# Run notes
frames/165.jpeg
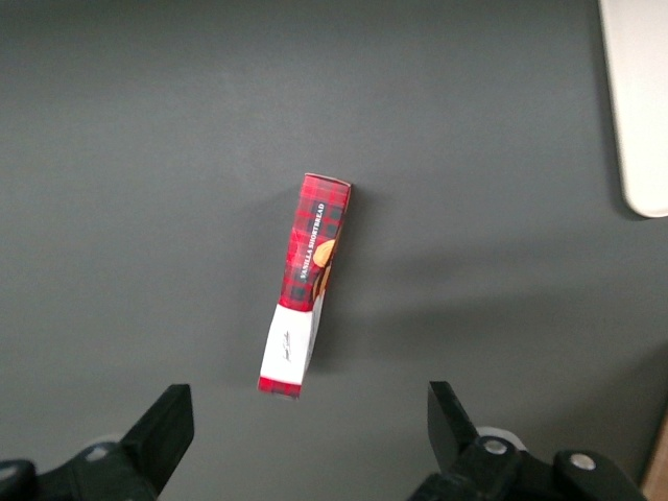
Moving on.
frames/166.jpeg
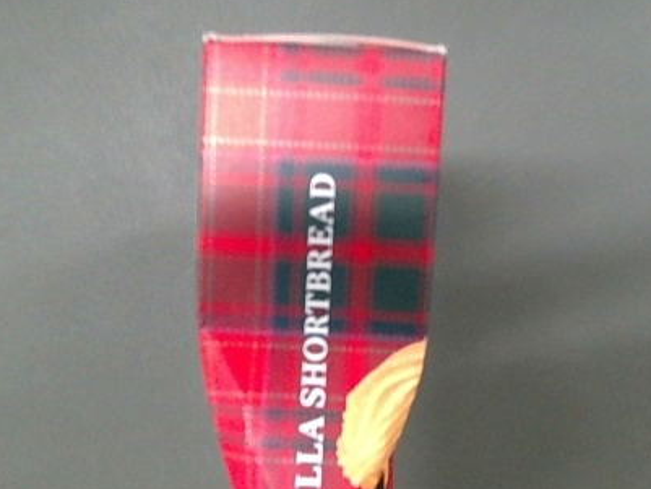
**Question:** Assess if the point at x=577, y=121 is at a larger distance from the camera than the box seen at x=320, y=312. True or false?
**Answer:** True

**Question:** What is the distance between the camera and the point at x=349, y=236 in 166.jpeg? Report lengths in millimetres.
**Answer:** The camera is 96 mm from the point at x=349, y=236 in 166.jpeg.

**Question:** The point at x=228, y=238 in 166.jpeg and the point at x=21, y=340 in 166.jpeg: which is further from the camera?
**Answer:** Looks like the point at x=21, y=340 in 166.jpeg.

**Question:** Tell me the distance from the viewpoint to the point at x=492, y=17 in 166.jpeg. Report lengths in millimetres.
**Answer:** I'd say 310 mm.

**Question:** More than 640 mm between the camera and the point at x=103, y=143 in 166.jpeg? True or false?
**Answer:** False

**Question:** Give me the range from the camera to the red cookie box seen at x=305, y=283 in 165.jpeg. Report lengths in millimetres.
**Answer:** Looks like 349 mm.

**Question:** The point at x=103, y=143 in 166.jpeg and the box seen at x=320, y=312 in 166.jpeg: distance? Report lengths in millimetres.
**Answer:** It's about 261 mm.

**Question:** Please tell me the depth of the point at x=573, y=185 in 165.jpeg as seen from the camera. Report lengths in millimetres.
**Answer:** I'd say 439 mm.

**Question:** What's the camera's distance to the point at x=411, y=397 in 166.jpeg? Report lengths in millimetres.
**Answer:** About 98 mm from the camera.

